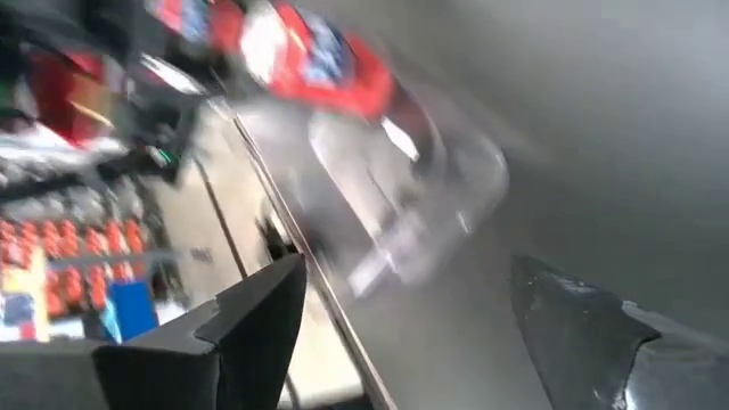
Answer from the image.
Of point [267, 157] and point [706, 26], is the latter farther from the camera?
Answer: No
Which one's further back, point [699, 172] or point [466, 78]?
Answer: Point [466, 78]
Estimate the distance from the camera to point [170, 281]. Roughly is fine.
Answer: ~315 cm
Point [378, 221] or point [215, 253]: which one is nearer the camera?
Answer: Point [378, 221]
